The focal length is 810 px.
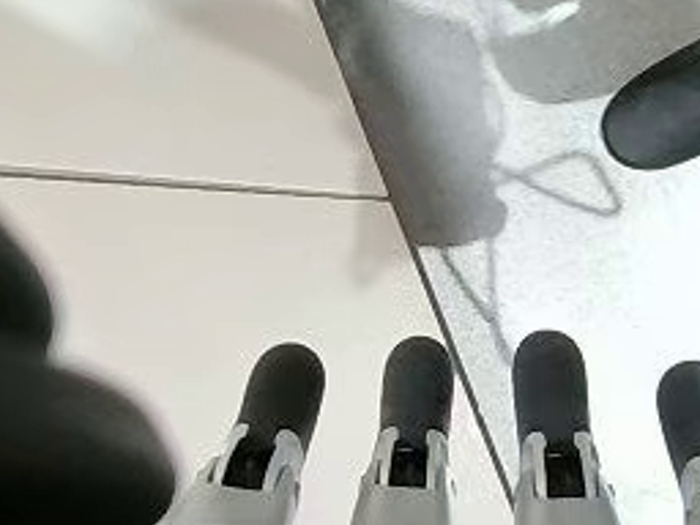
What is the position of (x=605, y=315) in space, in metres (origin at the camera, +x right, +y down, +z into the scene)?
(0.179, 0.037, 0.555)

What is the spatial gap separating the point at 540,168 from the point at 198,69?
0.282 meters

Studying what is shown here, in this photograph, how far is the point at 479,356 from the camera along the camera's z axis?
1.912 ft

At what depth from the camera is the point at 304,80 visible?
1.497 feet

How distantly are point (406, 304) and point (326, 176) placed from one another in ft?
0.283

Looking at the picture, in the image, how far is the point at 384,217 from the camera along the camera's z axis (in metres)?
0.490

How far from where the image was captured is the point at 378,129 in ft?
1.969

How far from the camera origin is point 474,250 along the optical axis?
582 millimetres

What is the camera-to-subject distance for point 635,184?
54.7 centimetres

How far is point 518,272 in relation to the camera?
0.573 metres

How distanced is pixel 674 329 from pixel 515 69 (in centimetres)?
20.8

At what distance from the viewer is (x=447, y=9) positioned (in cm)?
58.2

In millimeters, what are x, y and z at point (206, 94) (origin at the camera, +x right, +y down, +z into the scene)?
(-60, -70, 363)

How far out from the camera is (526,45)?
566 millimetres

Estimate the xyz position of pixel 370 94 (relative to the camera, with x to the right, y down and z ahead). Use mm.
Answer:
(16, -118, 601)
